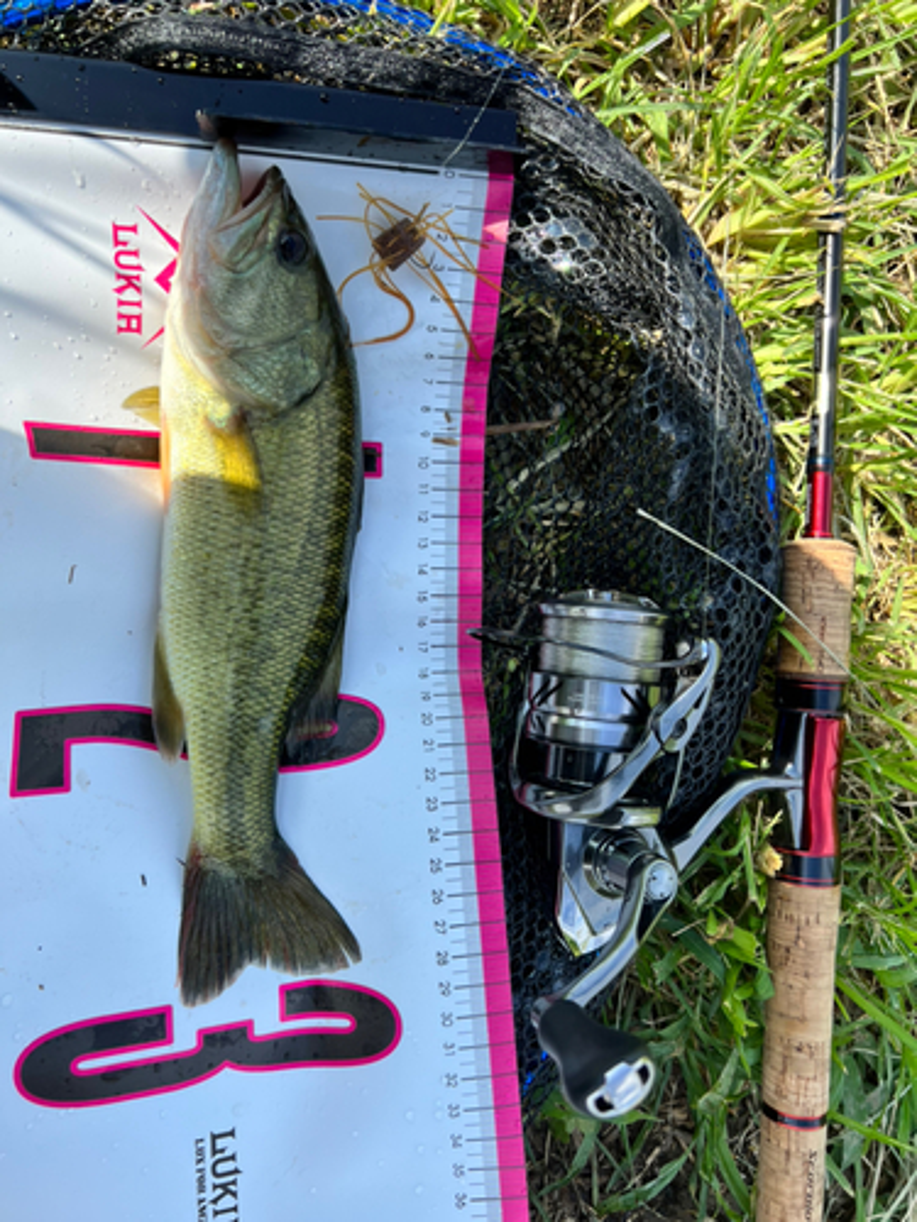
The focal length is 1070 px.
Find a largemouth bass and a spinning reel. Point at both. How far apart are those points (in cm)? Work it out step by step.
Largemouth bass: at (250, 565), depth ≈ 35.4 cm
Spinning reel: at (612, 810), depth ≈ 37.5 cm
Offset in the image plane ≈ 15.0 cm
Depth offset = 37.5 - 35.4 = 2.1 cm
Total distance = √(offset in the image plane² + depth offset²) = √(15.0² + 2.1²) = 15.1 cm
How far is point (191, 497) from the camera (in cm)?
35.1
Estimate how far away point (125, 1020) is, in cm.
36.4
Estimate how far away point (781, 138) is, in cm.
46.6
